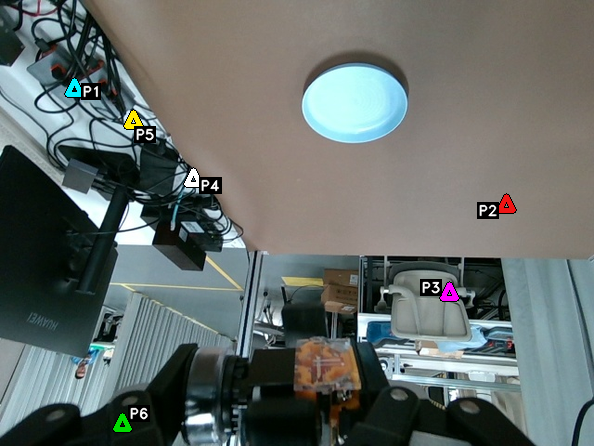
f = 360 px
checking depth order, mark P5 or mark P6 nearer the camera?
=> mark P6
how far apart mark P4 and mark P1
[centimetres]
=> roughly 36.8 cm
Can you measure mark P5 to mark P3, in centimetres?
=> roughly 213.5 cm
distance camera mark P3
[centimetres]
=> roughly 231.0 cm
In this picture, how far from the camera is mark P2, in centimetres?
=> roughly 92.6 cm
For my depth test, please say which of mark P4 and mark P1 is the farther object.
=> mark P4
